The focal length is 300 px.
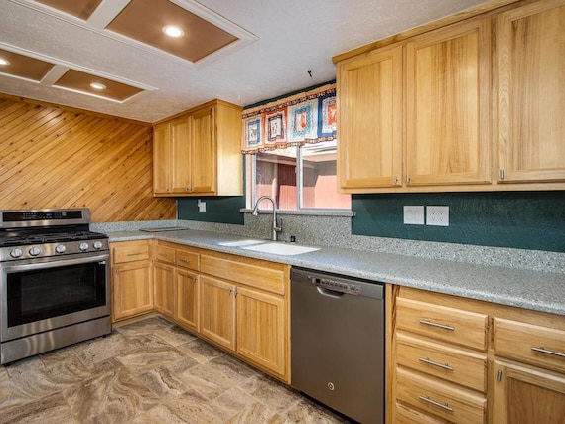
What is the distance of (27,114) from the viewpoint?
2.98 meters

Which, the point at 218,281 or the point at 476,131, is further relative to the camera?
the point at 218,281

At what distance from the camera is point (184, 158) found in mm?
3391

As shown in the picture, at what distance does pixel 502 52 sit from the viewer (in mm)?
1447

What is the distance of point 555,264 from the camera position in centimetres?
153

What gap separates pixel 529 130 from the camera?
1.39 metres

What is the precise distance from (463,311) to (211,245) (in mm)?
1832

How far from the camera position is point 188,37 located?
6.10 ft

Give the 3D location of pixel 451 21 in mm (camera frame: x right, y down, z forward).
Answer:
(897, -1012, 1588)

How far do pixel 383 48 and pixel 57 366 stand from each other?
3.30 metres

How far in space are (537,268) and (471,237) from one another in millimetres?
338

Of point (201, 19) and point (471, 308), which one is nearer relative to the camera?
point (471, 308)

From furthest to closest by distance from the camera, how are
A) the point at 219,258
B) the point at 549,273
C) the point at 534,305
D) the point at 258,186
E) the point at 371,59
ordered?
the point at 258,186 → the point at 219,258 → the point at 371,59 → the point at 549,273 → the point at 534,305

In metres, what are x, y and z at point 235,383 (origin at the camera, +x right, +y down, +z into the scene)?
(-0.33, 1.22, 2.13)

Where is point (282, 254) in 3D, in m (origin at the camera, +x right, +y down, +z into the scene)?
(0.00, 0.30, 2.08)

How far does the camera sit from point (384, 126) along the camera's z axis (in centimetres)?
185

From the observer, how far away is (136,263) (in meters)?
3.18

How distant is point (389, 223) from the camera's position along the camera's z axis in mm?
2138

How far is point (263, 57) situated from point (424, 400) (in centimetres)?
223

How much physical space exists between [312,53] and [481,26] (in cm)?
96

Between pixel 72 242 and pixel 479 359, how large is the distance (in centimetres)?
305

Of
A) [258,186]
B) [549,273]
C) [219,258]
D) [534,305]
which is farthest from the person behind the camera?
[258,186]

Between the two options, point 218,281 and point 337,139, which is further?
point 218,281
